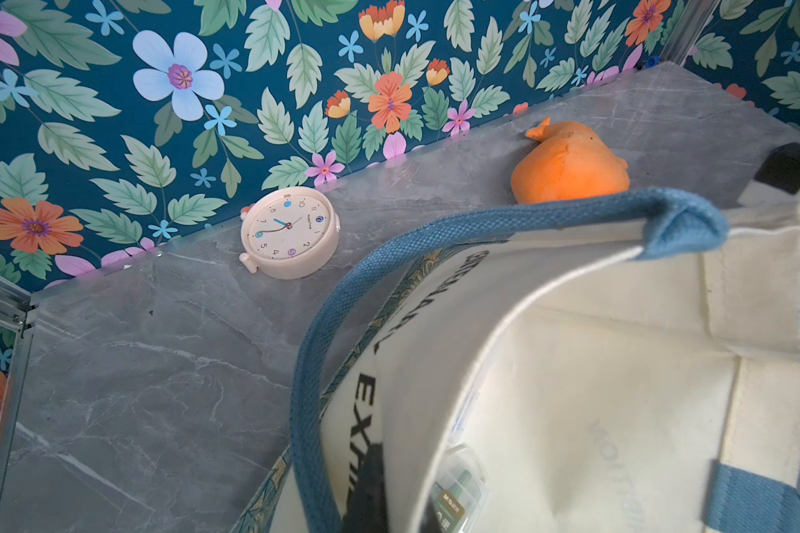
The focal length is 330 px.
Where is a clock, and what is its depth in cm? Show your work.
Position in the image: (291, 228)
Opposite edges: (241, 230), (339, 235)
Apparent size = √((339 − 241)² + (235 − 230)²) = 98 px
Physical size ≈ 12.9 cm
Depth = focal length × physical size / apparent size = 330 × 12.9 / 98 = 43.4 cm
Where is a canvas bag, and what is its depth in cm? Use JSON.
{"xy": [624, 367], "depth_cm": 21.6}
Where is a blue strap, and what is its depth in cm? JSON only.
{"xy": [757, 508], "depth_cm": 18.6}
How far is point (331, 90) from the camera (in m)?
0.443
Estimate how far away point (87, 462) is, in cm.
33.4
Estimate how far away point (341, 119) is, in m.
0.474
